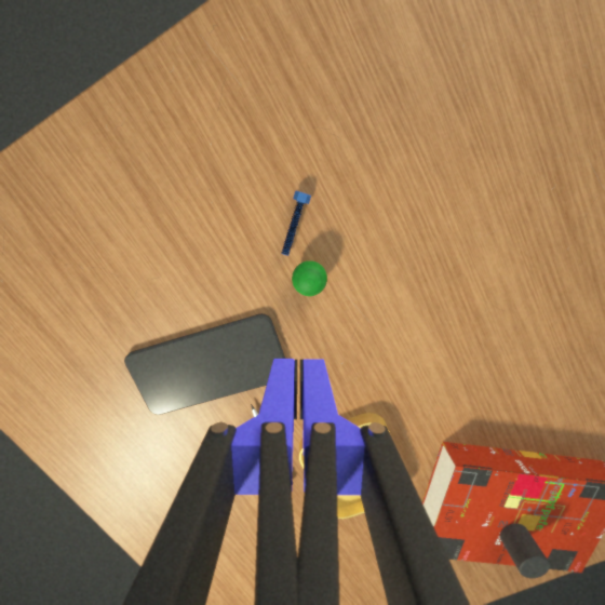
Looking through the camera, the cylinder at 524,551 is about 0.341 meters away.
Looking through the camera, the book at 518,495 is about 0.357 meters away.
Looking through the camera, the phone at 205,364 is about 0.336 meters away.
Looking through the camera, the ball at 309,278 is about 0.286 meters away.
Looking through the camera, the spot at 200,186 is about 0.293 meters away.
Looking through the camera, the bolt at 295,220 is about 0.294 meters away.
